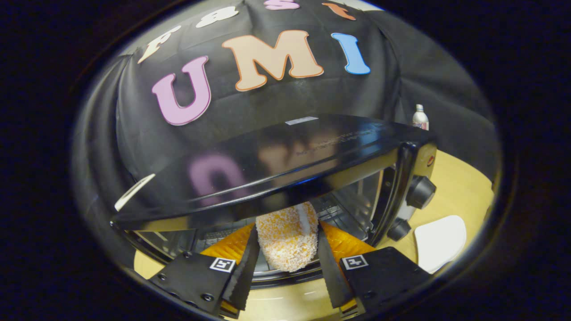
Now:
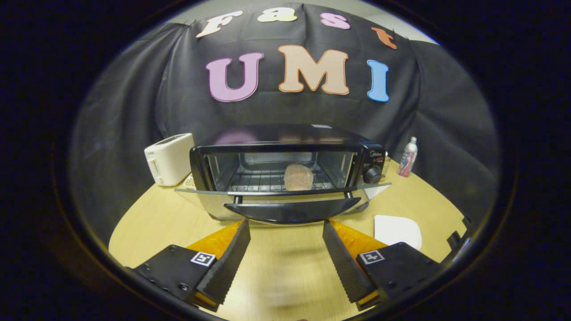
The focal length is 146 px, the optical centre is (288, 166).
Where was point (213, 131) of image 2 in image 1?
[183, 160]
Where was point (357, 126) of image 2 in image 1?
[348, 108]
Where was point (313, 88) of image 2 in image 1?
[278, 77]
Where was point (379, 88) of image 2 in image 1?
[356, 60]
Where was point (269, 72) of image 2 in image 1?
[220, 75]
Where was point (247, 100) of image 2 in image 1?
[205, 114]
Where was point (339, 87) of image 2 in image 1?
[309, 68]
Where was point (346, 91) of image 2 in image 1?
[320, 70]
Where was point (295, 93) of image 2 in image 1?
[259, 89]
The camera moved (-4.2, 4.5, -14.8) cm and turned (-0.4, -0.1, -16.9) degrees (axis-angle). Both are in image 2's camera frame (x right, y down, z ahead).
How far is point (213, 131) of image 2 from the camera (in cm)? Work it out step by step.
Same point in image 1: (183, 160)
Lens distortion: too large to triangulate
Estimated depth: about 66.4 cm
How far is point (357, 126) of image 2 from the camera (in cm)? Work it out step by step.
Same point in image 1: (348, 108)
Lens distortion: too large to triangulate
Estimated depth: about 72.0 cm
